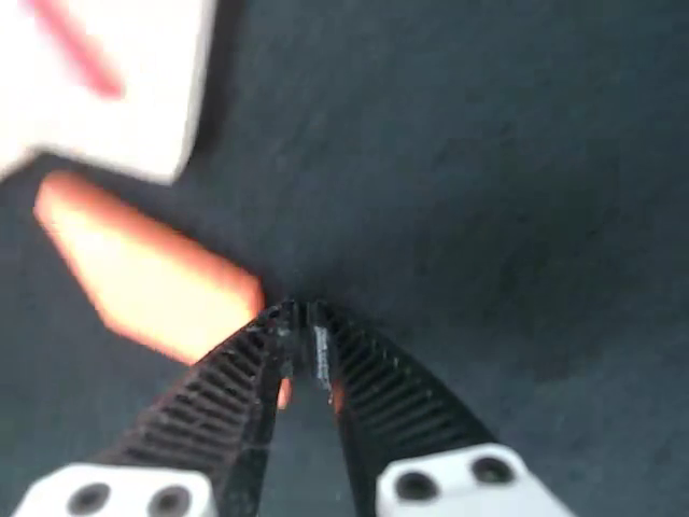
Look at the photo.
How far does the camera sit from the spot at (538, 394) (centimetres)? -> It's about 13 centimetres away.
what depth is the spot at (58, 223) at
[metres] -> That's 0.10 metres.
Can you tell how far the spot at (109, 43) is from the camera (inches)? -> 3 inches.
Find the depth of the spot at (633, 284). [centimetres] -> Its depth is about 10 centimetres.
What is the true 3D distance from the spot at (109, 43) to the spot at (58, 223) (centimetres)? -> Looks like 4 centimetres.
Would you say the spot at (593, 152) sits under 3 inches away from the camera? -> No.
